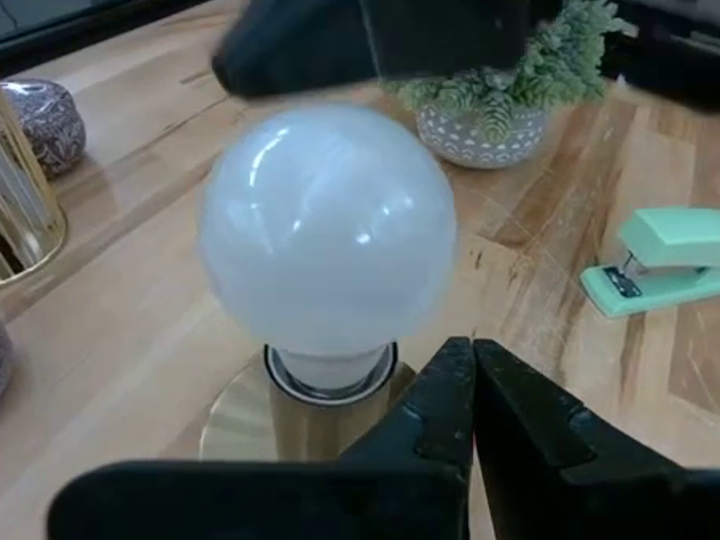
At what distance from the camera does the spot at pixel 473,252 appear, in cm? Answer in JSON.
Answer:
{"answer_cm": 28.9}
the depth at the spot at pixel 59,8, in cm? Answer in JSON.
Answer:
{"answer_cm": 43.4}
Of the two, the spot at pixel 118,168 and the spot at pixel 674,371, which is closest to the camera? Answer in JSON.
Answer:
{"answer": "spot at pixel 674,371"}
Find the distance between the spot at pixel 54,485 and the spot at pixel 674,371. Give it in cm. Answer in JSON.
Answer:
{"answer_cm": 26.8}
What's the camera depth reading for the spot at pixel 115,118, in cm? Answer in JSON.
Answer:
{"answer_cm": 36.1}
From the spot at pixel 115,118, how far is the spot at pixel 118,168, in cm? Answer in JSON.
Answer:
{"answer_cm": 5.9}
